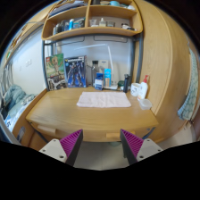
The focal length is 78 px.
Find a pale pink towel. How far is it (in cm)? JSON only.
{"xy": [103, 100], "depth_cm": 54.8}
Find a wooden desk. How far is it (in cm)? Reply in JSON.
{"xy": [63, 114], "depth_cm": 42.7}
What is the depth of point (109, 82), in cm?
68.4
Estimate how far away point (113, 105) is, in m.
0.497
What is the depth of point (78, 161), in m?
0.730
